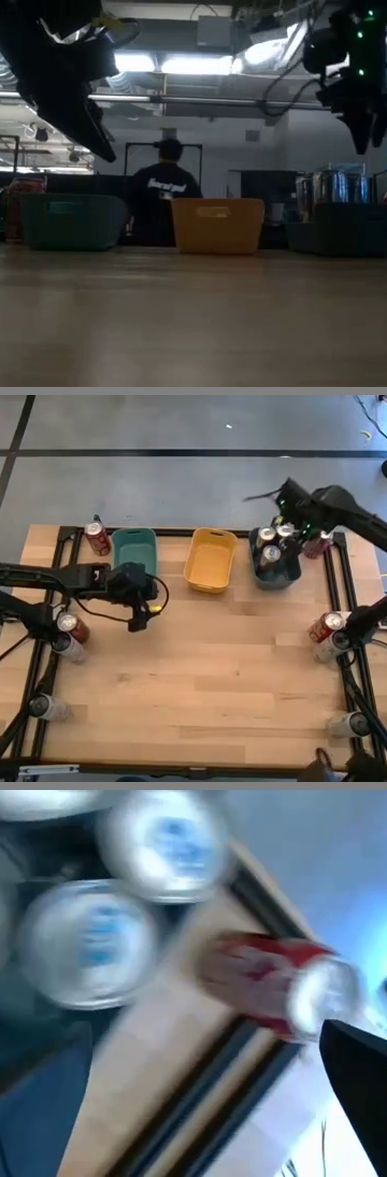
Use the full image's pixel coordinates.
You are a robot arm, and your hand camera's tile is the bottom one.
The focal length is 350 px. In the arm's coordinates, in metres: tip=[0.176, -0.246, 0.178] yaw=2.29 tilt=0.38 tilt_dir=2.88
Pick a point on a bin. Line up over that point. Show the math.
Bin: pixel (6, 1010)
Spot straight below the gripper: (121, 973)
Gap right in the picture ≈ -0.087 m
Gap up in the picture ≈ -0.025 m
Picture right, in the arm's axes = (cos(yaw), sin(yaw)) = (cos(2.29), sin(2.29)) = (-0.659, 0.752)
Picture up, in the arm's axes = (-sin(yaw), cos(yaw)) = (-0.752, -0.659)
Move = gap right × picture right + gap up × picture up = -0.087 × (-0.659, 0.752) + (-0.025) × (-0.752, -0.659) = (0.076, -0.049) m
Goal = tip + move = (0.176, -0.246) + (0.076, -0.049) = (0.252, -0.295) m
Distance to move = √(0.076² + (-0.049)²) = 0.090 m
Lined up to begin with (within 0.02 m)? 0.090 ≥ 0.02, so no
